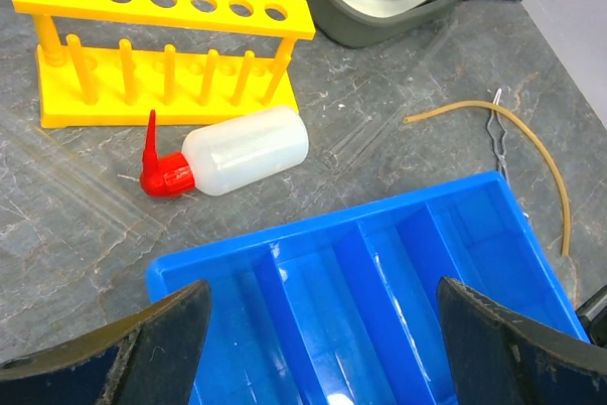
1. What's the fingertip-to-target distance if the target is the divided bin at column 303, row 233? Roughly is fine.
~6 in
